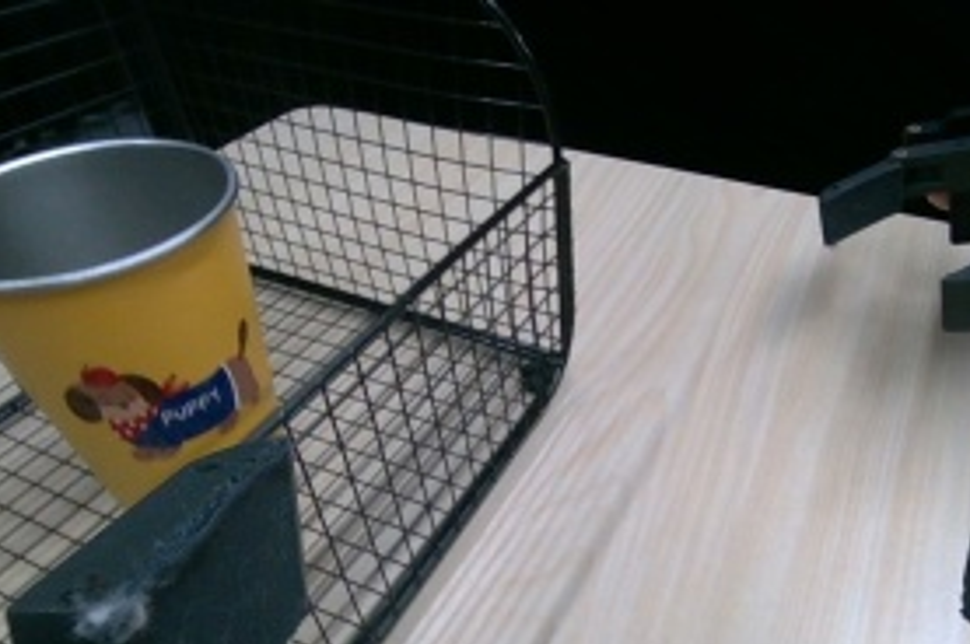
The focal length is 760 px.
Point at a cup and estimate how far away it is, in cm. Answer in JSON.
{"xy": [106, 316], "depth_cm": 19.4}
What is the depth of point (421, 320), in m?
0.362
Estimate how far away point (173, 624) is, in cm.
6.3
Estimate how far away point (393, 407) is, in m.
0.330
